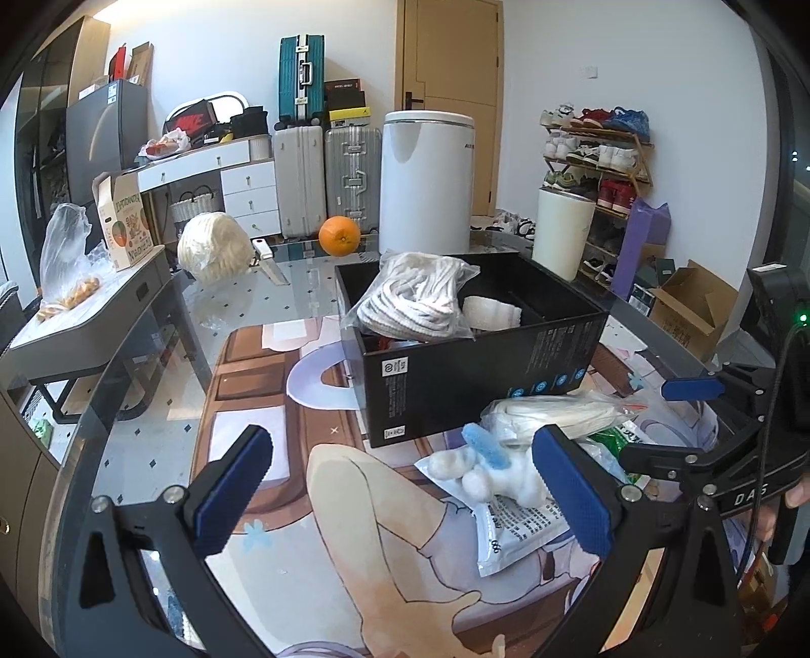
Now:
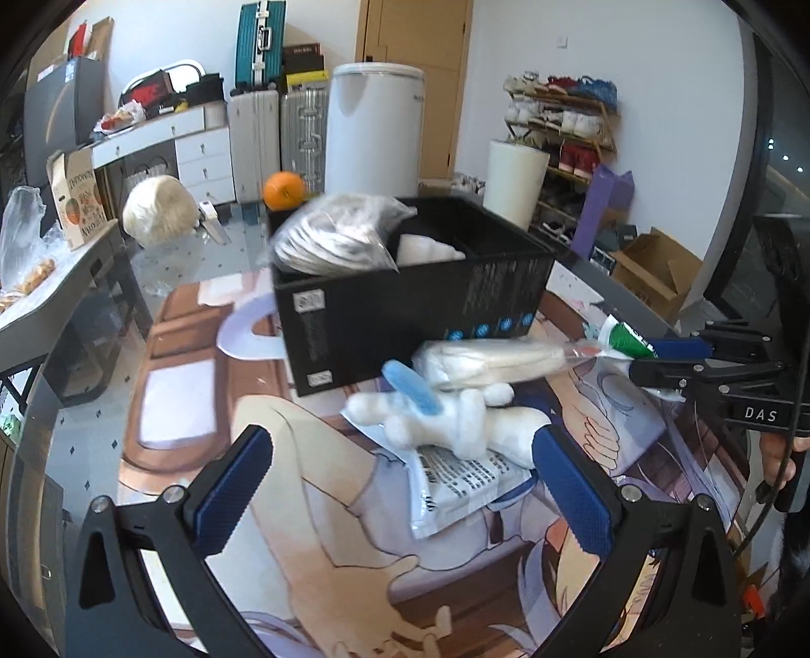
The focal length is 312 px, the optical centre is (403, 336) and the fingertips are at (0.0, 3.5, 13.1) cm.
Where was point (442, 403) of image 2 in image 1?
[510, 459]
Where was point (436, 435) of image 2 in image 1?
[503, 486]
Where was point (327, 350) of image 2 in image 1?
[404, 408]
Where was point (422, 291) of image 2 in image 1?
[493, 355]
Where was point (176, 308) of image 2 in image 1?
[239, 350]
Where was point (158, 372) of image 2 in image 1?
[225, 414]
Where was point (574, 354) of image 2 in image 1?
[624, 412]
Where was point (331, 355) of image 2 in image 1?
[407, 412]
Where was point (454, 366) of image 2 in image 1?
[522, 426]
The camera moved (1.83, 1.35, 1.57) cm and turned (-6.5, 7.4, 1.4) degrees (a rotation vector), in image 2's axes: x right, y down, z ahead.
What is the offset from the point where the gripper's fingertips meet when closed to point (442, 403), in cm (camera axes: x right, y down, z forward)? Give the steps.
Same point in image 1: (510, 459)
Lens distortion: too large to triangulate
Depth by eye ≈ 13.5 cm
Right of the camera = (x - centre x) × depth / focal length = (442 - 403) × 13.5 / 312 = 1.7 cm
Down from the camera = (y - centre y) × depth / focal length = (403 - 336) × 13.5 / 312 = 2.9 cm
Offset = (right, down, depth) - fingertips = (1.7, 2.9, 13.5) - (0.0, 3.5, 13.1) = (1.7, -0.6, 0.4) cm
Between the fingers? maybe
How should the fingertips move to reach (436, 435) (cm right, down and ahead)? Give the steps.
Same point in image 1: (503, 486)
Lens distortion: too large to triangulate
Depth by eye ≈ 13.3 cm
Right of the camera ≈ 1.5 cm
Down from the camera ≈ 4.4 cm
Offset = (right, down, depth) - fingertips = (1.5, 4.4, 13.3) - (0.0, 3.5, 13.1) = (1.5, 0.9, 0.2) cm
Between the fingers? yes
